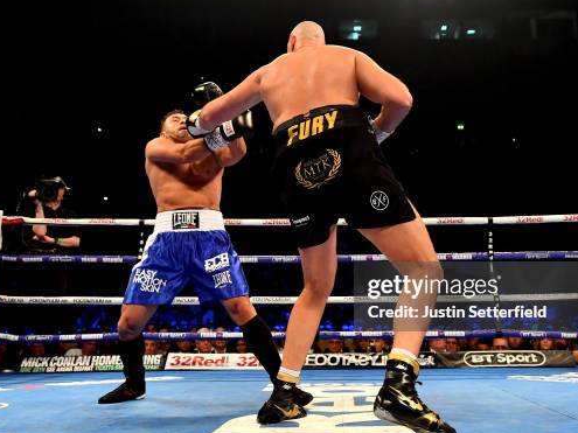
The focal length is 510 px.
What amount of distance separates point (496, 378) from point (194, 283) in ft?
6.27

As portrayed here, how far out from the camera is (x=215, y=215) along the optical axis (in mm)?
2463

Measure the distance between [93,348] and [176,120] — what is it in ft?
10.1

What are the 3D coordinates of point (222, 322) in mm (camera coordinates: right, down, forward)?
(-1190, 1900, 9133)

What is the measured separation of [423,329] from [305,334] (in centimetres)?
43

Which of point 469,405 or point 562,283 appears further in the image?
point 562,283

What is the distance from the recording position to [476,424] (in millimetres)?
1593

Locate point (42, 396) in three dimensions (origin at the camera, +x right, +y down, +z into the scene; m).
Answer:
(-1.13, 0.83, 2.35)

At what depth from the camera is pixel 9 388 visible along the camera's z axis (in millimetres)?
2747

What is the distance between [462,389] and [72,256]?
2.84m

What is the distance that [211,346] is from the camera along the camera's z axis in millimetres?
5498

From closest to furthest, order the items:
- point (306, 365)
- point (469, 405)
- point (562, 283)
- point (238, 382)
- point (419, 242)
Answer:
point (419, 242)
point (469, 405)
point (238, 382)
point (306, 365)
point (562, 283)

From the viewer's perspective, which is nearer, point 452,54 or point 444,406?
point 444,406

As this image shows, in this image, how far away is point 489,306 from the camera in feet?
18.6

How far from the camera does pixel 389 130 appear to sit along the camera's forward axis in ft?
5.76

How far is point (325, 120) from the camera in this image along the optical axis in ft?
5.28

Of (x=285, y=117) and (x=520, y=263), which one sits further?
(x=520, y=263)

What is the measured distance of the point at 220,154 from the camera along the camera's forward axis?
96.8 inches

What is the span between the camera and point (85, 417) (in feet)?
5.94

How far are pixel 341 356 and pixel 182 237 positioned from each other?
2082mm

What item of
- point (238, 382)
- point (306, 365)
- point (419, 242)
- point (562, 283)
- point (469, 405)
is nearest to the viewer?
point (419, 242)

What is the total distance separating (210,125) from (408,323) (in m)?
0.99

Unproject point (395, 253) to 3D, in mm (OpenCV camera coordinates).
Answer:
(328, 115, 1575)
